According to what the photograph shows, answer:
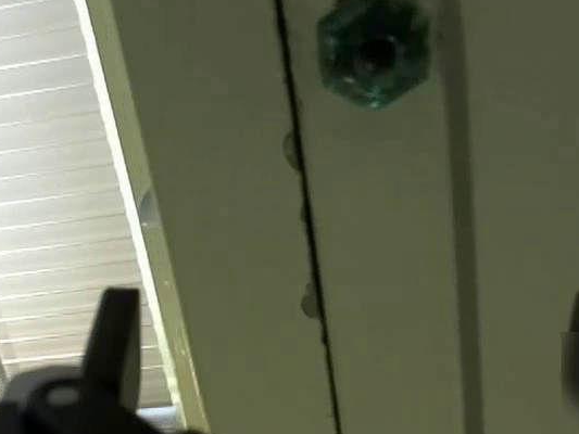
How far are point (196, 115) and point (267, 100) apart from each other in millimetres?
22

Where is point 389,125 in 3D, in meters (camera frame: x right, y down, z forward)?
(0.029, -0.027, 0.240)

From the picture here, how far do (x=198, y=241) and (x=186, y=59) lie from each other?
0.197 ft

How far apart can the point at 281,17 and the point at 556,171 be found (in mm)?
95

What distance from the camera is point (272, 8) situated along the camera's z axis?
224 millimetres

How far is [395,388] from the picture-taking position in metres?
0.282

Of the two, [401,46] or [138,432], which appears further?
[401,46]

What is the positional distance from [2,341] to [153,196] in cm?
48.9

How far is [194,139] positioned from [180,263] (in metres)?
0.044

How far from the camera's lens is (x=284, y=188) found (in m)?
0.248

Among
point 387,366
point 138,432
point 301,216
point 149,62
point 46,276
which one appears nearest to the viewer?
point 138,432

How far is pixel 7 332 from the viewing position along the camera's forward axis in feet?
2.209

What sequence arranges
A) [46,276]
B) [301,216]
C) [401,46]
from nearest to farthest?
1. [401,46]
2. [301,216]
3. [46,276]

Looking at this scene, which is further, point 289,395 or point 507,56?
point 289,395

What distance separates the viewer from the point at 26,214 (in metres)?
0.624

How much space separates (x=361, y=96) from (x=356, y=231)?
6.1 centimetres

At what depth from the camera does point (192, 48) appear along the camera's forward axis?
22.8 centimetres

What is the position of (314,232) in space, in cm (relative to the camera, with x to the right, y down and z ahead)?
(0.7, 0.5, 25.5)

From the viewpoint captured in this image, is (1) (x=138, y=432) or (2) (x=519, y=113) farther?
(2) (x=519, y=113)

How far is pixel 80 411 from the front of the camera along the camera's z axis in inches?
4.27

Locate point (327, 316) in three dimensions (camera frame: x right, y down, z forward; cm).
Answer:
(1.2, 3.3, 26.9)

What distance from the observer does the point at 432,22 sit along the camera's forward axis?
0.747 feet

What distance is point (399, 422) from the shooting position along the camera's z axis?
0.288 m
